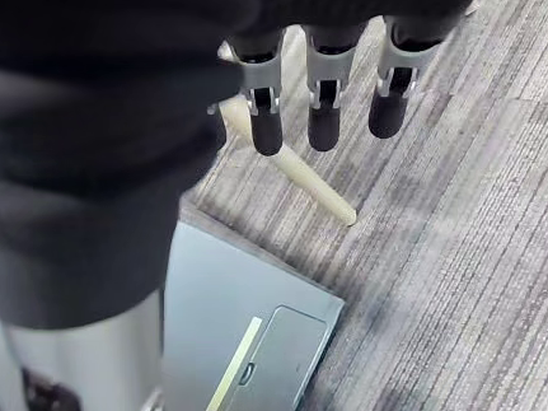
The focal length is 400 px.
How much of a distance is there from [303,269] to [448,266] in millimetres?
187

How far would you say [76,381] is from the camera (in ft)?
0.219

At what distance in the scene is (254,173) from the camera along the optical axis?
0.708 metres

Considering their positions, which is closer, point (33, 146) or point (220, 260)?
point (33, 146)

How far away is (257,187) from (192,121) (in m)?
0.630

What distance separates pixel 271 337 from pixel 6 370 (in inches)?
8.81

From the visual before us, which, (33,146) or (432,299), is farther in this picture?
(432,299)

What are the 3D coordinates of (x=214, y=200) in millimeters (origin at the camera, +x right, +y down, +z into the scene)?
(-112, -9, 741)

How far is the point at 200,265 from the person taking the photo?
0.327m

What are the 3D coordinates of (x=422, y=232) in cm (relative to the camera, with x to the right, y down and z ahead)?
(17.7, 3.2, 48.6)

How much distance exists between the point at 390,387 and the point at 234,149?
0.496m

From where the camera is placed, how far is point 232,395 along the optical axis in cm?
37.6

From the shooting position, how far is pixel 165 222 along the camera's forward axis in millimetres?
64

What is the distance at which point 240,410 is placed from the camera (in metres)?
0.388

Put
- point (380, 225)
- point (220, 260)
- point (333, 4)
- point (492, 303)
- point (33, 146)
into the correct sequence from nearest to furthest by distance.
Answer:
point (33, 146)
point (333, 4)
point (220, 260)
point (492, 303)
point (380, 225)

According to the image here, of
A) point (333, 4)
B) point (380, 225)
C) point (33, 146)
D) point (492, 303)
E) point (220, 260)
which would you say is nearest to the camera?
point (33, 146)

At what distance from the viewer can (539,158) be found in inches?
17.73

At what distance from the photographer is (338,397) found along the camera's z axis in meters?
0.457

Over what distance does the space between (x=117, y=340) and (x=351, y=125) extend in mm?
600

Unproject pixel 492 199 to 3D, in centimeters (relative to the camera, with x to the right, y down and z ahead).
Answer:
(24.3, -0.7, 45.8)

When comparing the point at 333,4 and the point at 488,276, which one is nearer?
the point at 333,4

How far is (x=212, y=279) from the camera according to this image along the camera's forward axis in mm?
336

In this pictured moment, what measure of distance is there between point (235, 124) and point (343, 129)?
294 millimetres
